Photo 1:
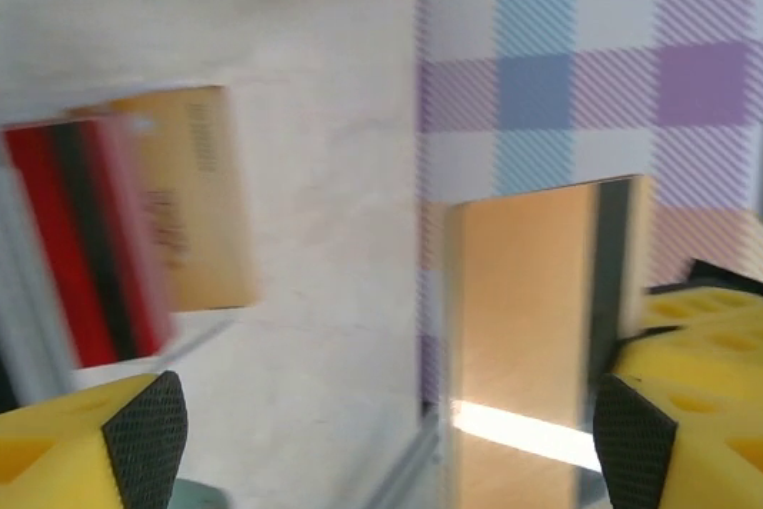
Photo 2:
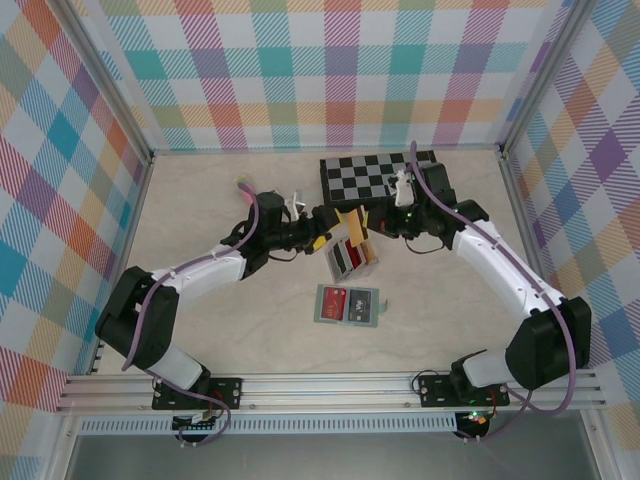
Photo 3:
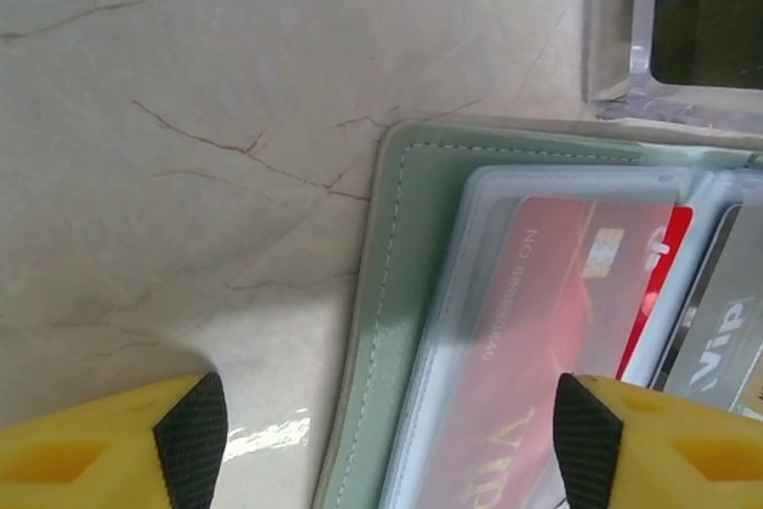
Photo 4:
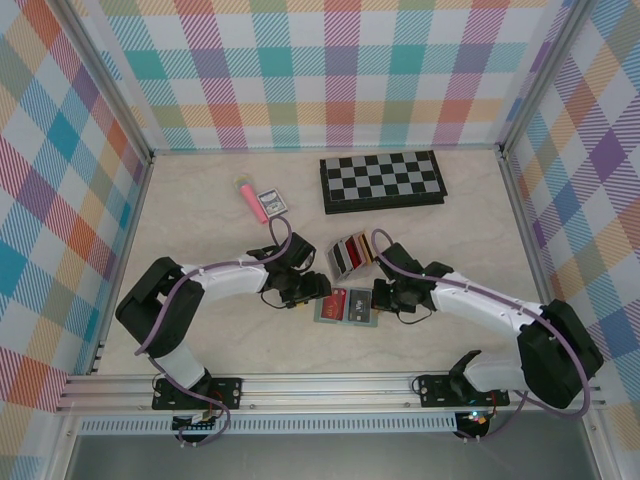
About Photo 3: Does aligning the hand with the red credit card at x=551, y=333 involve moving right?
Yes
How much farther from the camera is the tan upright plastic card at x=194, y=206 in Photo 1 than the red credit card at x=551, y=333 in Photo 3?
0.094 m
